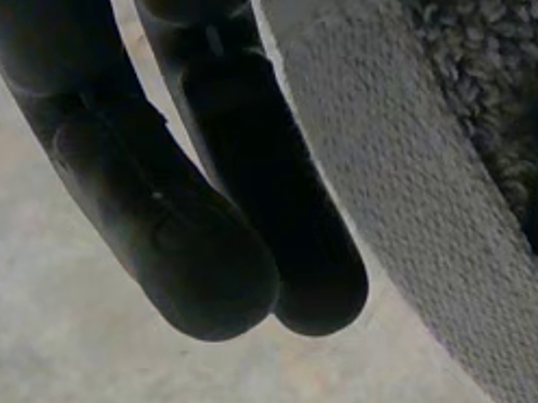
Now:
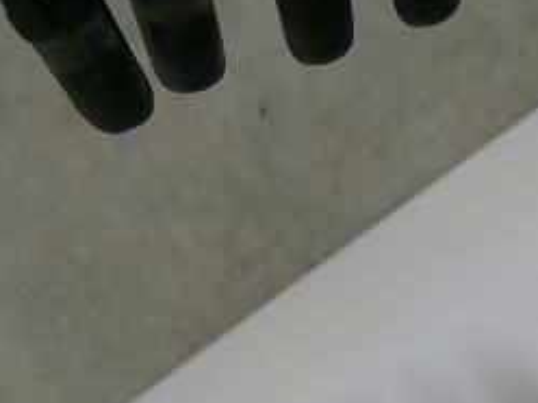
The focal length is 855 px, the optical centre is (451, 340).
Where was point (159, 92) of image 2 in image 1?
[373, 331]
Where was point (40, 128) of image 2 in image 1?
[286, 367]
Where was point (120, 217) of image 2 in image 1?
out of view
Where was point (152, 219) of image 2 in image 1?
out of view
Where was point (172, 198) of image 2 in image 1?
out of view
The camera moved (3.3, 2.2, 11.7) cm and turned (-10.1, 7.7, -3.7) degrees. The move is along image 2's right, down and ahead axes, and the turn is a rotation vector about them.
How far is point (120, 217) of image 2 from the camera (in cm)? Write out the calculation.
Match in image 1: out of view, so can't triangulate
Depth by eye: about 51.5 cm
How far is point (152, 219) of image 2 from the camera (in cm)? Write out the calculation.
Match in image 1: out of view, so can't triangulate
Depth by eye: about 52.1 cm
